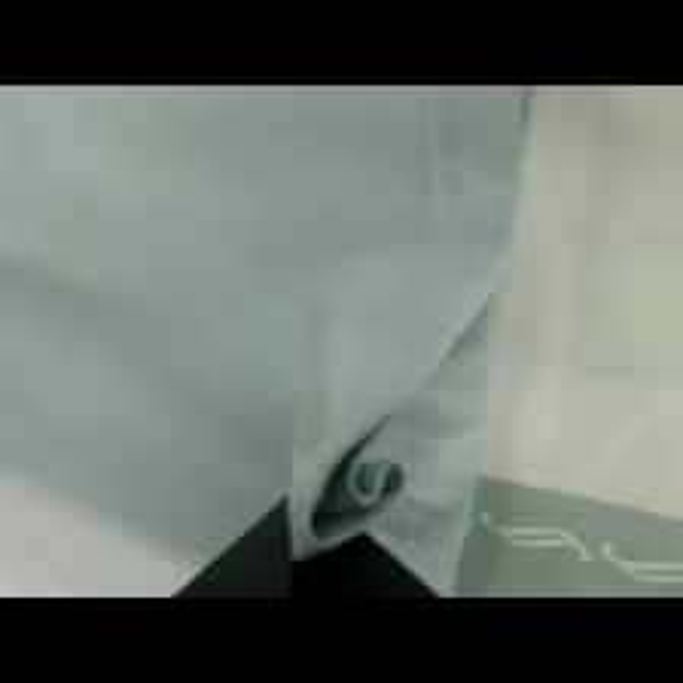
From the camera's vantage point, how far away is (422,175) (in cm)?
20.5

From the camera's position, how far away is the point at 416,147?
202 mm

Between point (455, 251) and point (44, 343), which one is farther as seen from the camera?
point (44, 343)

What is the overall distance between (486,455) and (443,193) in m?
0.09

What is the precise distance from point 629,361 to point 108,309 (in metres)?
0.19

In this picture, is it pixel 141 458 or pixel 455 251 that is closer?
pixel 455 251

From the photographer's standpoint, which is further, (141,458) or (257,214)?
(141,458)

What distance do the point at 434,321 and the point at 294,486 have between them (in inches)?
3.76

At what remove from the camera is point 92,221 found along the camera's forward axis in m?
0.27

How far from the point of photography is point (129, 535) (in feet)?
1.15

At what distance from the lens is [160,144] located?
23.5 centimetres

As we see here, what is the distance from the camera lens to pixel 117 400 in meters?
0.31

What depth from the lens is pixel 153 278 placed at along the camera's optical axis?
0.872 ft

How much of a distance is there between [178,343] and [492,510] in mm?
133

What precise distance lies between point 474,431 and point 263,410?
8.3 centimetres

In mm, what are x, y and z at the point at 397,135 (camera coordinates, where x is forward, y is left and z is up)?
(202, -29, 71)

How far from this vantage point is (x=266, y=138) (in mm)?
218

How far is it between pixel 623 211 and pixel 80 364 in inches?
8.81

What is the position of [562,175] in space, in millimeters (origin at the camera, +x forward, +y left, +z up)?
(180, -68, 52)

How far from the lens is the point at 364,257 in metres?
0.23

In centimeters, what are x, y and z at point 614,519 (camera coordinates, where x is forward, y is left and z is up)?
(21.6, -9.8, -4.3)
